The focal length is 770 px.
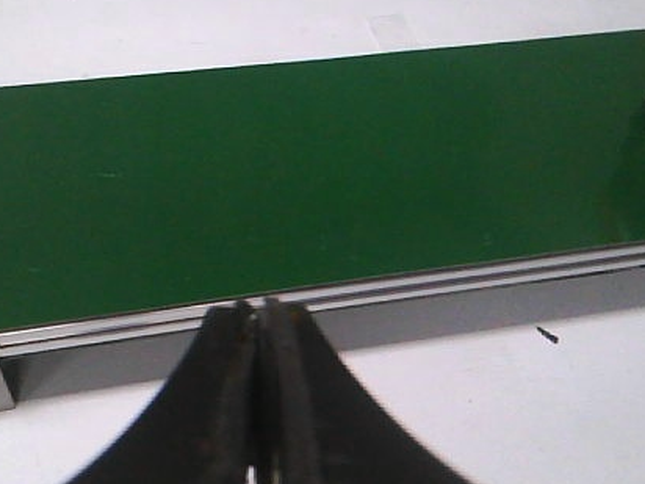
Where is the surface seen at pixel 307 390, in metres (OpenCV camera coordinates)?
(-0.002, 0.017, 0.088)

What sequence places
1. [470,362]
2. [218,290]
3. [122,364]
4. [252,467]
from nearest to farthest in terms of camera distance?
[252,467] → [218,290] → [122,364] → [470,362]

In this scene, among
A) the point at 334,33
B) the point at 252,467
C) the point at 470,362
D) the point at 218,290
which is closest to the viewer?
the point at 252,467

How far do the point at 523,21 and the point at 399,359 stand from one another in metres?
0.31

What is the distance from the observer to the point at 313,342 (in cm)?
10.1

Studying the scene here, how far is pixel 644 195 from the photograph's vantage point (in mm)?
406

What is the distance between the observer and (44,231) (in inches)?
13.67

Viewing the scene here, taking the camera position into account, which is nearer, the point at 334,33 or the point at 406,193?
the point at 406,193

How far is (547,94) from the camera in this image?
442 millimetres

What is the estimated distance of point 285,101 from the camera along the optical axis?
41.5 centimetres

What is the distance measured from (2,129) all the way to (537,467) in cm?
31.3

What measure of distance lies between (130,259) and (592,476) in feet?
0.80

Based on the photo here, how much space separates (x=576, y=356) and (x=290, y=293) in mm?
172

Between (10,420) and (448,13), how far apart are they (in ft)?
1.37

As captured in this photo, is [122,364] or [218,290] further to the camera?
[122,364]

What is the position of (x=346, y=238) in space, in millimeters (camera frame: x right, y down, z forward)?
(11, -2, 368)

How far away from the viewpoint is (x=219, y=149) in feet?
1.28

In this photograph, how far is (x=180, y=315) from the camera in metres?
0.34

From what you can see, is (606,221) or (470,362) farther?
(470,362)

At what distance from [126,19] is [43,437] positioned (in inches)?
12.03

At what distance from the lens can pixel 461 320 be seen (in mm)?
434

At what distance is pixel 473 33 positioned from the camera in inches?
22.60

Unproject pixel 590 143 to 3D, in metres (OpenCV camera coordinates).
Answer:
(0.143, -0.053, 0.424)
